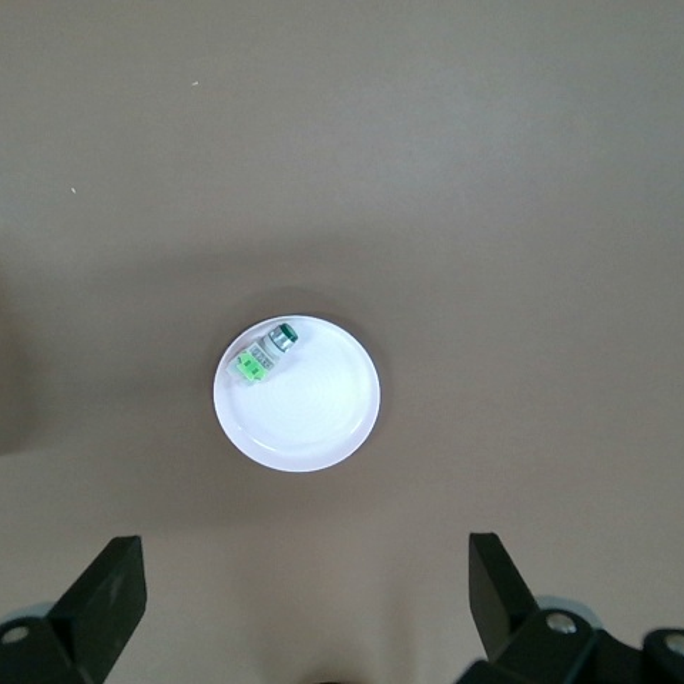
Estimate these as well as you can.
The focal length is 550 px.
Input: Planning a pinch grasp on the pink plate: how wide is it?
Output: Around 18.5 centimeters.
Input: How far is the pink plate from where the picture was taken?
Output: Around 63.4 centimeters.
